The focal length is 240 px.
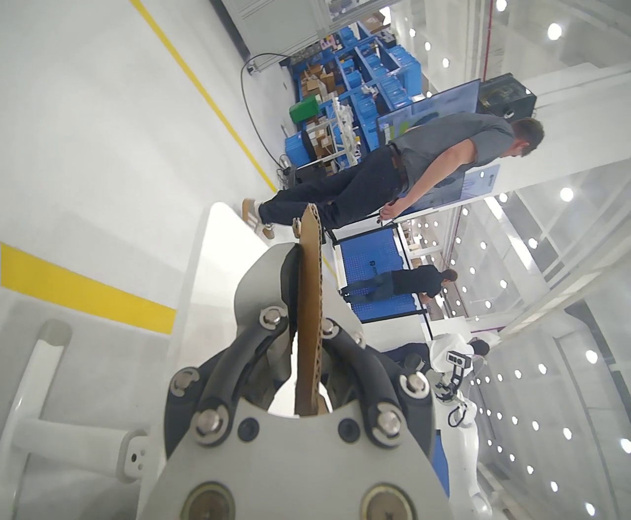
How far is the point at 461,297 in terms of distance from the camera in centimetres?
562.1

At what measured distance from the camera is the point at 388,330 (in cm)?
342.0

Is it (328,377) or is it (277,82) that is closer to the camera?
(328,377)

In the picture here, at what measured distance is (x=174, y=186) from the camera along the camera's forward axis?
1083mm

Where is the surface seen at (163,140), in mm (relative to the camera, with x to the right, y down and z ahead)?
(-651, -585, 1084)

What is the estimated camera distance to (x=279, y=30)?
2.250m

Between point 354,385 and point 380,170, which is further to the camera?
point 380,170

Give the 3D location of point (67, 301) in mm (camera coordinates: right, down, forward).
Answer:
(-621, 98, 590)

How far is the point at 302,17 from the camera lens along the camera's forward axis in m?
2.160

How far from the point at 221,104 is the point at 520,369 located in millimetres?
6737

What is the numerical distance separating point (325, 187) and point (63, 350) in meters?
1.493

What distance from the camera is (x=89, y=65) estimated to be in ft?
2.595

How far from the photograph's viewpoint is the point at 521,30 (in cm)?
295.2

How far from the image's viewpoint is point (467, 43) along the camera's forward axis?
150.74 inches

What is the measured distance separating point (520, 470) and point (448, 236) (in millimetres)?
5337

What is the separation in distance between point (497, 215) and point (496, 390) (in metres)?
4.094

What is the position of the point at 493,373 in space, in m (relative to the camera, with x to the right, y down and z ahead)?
(4.578, 2.613, 5.367)

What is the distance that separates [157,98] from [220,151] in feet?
1.557

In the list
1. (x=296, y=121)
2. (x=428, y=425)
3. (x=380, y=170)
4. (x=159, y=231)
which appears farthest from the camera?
(x=296, y=121)

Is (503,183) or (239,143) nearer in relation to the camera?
(239,143)

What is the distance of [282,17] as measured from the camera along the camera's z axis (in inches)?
84.98

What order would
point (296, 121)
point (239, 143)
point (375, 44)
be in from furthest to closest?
point (375, 44), point (296, 121), point (239, 143)

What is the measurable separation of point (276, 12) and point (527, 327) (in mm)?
6351
